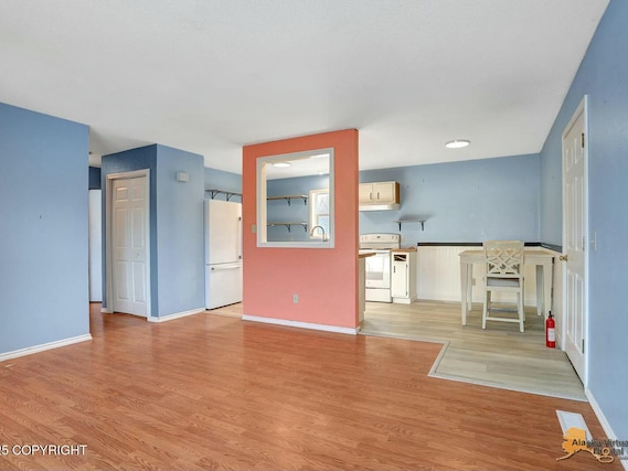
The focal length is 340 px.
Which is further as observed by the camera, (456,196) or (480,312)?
(456,196)

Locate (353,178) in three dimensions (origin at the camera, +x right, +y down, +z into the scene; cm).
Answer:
(46, -67, 393)

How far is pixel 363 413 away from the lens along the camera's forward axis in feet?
6.97

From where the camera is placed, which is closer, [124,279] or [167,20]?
[167,20]

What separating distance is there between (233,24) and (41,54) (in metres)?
1.45

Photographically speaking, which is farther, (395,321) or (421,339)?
(395,321)

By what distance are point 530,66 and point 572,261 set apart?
159 cm

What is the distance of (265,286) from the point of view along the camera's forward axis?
457 cm

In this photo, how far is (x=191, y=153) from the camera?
521 centimetres

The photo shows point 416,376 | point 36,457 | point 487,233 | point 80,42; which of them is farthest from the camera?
point 487,233

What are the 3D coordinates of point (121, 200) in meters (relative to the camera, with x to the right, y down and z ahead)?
(-2.86, -0.53, 5.11)

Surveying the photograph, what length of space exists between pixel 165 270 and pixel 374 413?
3649 mm

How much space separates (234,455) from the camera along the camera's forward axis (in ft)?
5.68

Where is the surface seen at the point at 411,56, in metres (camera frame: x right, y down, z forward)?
(0.69, -1.27, 2.39)

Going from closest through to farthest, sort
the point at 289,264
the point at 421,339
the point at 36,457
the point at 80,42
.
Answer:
the point at 36,457, the point at 80,42, the point at 421,339, the point at 289,264

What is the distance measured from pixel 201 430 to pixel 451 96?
10.7 ft

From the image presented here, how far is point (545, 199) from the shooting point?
464cm

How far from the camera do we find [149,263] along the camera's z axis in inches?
187

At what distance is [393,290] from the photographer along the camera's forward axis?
5.66 meters

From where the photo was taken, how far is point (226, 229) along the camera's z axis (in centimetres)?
551

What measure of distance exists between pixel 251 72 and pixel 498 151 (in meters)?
4.17

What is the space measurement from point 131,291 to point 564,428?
5.15 m

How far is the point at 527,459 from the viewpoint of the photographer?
164cm
